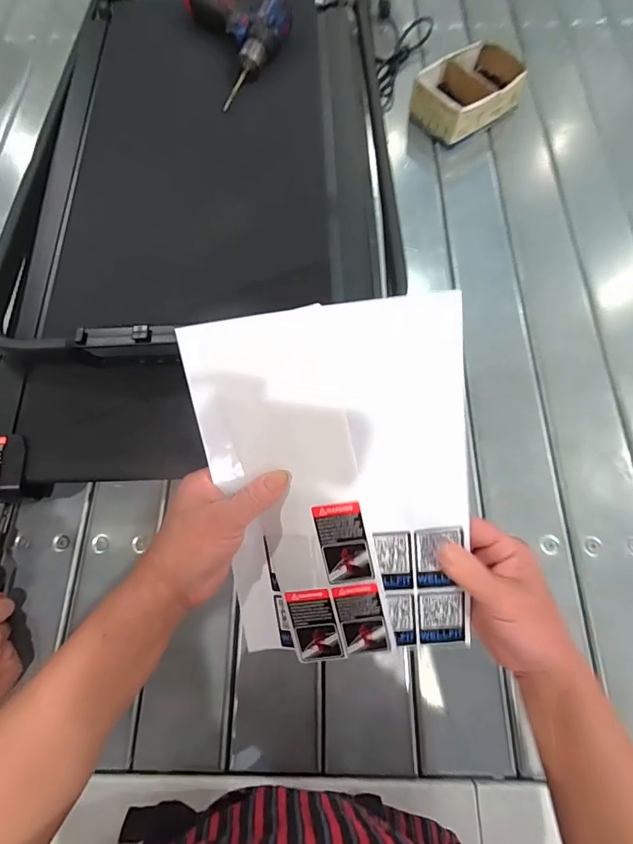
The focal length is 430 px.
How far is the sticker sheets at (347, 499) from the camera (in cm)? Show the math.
Opposite edges: (323, 305), (323, 660)
Physical span: about 24.6 cm
Span in the image = 660 - 305 = 355 px
Distance = focal length * physical span / span in the image = 430 * 24.6 / 355 = 29.8 cm
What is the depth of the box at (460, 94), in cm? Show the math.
Opposite edges: (412, 121), (518, 59)
Physical span: about 22.2 cm
Span in the image = sqrt((518 - 412)^2 + (121 - 59)^2) = 123 px
Distance = focal length * physical span / span in the image = 430 * 22.2 / 123 = 77.6 cm
